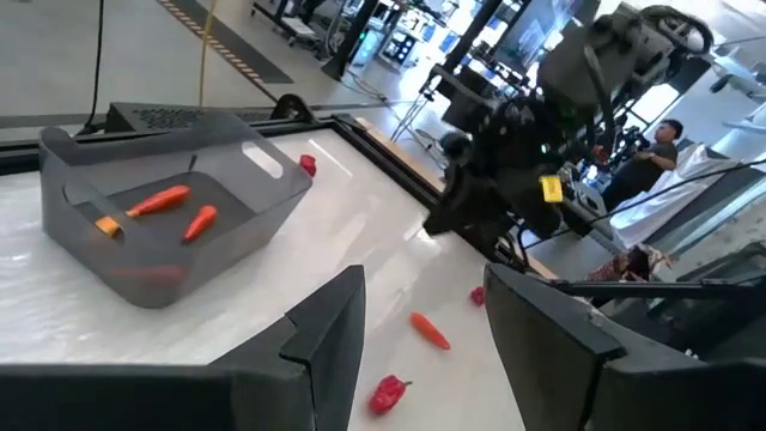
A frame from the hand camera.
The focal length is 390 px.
**After spinning the image half a turn, is the grey bin near (102, 177) on the right-hand side?
1. no
2. yes**
2. yes

**Should a person facing the camera turn right to look at the grey bin near (102, 177)?
1. yes
2. no**
1. yes

